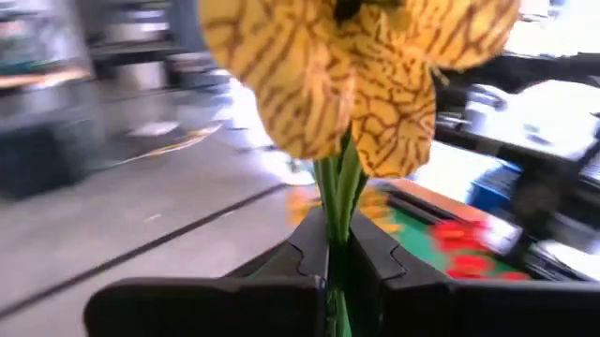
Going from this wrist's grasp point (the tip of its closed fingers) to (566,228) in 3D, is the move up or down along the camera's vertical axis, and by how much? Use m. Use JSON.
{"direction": "down", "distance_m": 0.092}

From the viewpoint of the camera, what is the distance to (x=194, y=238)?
2063 millimetres

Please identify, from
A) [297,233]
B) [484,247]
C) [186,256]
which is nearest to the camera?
[297,233]

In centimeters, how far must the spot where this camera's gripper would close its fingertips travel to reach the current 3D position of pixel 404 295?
5.9

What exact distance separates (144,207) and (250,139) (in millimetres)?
1585

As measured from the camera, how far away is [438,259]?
68.2 cm

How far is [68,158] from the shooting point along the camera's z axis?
2588mm

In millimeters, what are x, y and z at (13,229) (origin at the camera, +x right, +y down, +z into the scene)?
(-1954, 395, 2031)

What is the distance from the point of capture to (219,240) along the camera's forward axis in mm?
2055

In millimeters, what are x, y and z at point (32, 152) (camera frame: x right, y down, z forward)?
(-2177, -155, 2415)

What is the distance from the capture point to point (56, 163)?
8.333 ft

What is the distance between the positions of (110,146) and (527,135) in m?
3.667

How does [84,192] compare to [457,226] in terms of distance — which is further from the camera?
[84,192]

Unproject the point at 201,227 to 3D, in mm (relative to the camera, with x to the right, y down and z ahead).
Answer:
(-731, 399, 2171)

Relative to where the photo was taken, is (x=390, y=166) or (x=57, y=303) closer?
(x=390, y=166)

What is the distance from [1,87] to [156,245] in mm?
2086

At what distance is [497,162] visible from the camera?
38.59 inches

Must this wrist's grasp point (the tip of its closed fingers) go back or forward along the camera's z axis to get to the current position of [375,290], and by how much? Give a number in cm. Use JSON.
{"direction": "back", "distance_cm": 4.9}

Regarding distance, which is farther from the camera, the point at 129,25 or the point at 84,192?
the point at 129,25

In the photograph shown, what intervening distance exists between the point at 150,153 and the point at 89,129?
583 mm

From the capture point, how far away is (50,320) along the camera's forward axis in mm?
1457

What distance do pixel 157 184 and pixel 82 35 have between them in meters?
1.682

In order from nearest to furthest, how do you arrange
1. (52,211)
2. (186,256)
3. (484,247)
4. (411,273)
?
1. (411,273)
2. (484,247)
3. (186,256)
4. (52,211)

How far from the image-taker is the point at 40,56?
275.1 centimetres

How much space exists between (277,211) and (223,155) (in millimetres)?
1189

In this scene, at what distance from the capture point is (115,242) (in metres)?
1.978

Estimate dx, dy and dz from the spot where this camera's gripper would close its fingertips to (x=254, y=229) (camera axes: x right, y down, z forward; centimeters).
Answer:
(-35.8, 39.9, 206.6)
